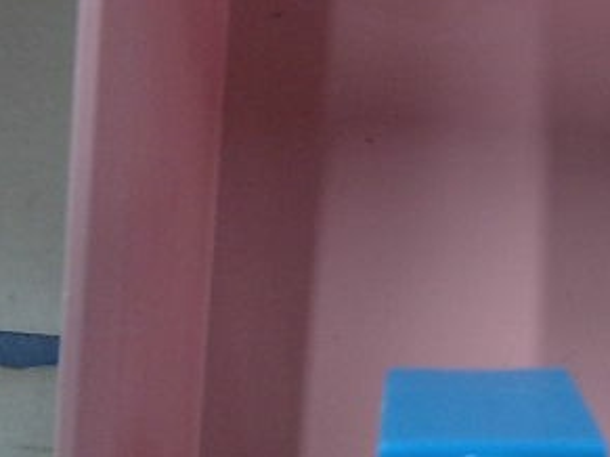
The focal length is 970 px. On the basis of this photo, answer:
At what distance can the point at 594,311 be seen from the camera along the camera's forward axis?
0.27 metres

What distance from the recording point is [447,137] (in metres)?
0.27

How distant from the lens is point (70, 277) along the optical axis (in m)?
0.18

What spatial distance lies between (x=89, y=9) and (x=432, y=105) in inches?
4.73

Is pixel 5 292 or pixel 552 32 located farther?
pixel 5 292

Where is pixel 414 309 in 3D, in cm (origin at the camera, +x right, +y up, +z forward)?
(3.1, -2.3, 27.4)

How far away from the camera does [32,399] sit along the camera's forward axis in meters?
0.29

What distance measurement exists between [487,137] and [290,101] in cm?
5.5

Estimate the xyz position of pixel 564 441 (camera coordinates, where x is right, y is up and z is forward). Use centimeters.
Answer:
(3.5, -2.9, 12.9)

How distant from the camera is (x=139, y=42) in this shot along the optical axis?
19.1 centimetres

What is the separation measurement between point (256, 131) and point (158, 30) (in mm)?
71

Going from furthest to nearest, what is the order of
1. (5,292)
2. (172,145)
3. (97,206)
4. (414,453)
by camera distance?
(5,292)
(172,145)
(97,206)
(414,453)

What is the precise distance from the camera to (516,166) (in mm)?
267

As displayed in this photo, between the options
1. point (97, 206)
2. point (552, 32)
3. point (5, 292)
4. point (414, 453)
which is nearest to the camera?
point (414, 453)

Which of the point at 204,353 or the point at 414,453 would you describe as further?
the point at 204,353

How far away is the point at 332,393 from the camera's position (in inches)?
10.97

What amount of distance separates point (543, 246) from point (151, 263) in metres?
0.11

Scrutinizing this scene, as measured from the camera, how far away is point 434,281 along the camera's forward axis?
27.3 centimetres

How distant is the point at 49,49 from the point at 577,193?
15.1 centimetres

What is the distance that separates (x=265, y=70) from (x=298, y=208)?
39mm

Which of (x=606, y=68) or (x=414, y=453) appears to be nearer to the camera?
(x=414, y=453)

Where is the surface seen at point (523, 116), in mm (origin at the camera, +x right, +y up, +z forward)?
(60, 31, 265)

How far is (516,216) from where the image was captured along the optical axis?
0.27 meters
